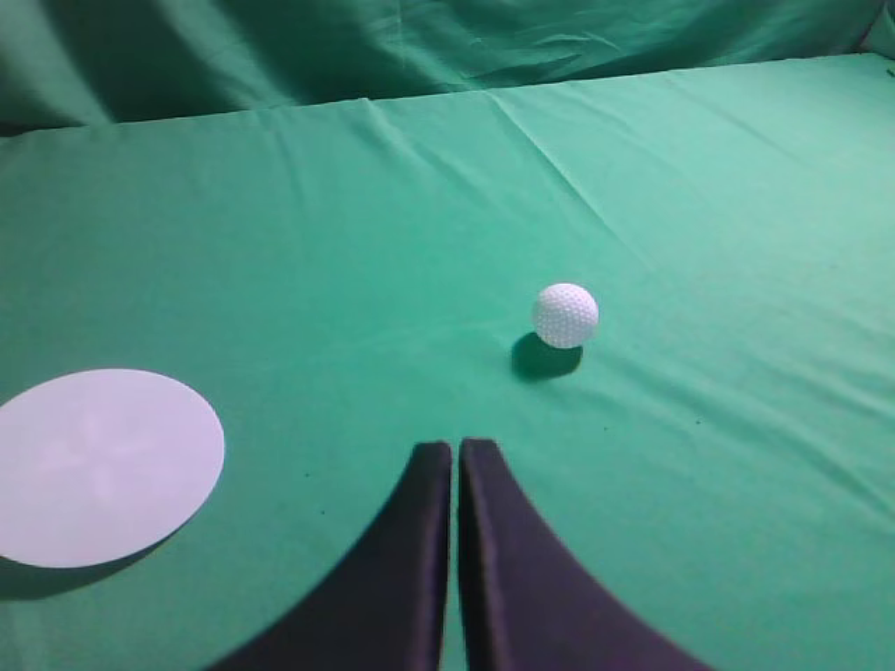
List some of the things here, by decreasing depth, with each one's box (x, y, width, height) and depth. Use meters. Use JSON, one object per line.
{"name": "white golf ball", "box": [533, 284, 66, 65], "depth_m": 0.397}
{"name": "white plate", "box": [0, 369, 224, 199], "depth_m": 0.335}

